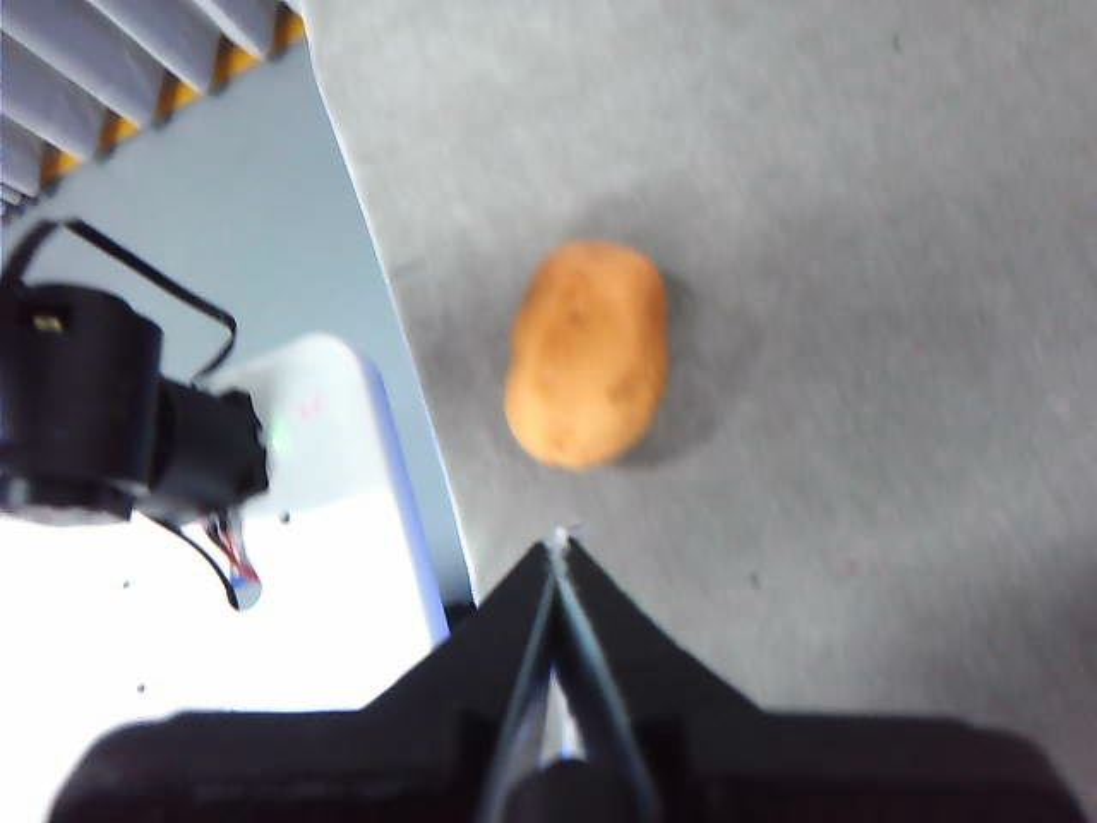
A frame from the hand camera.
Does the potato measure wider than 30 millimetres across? yes
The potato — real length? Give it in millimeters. 89
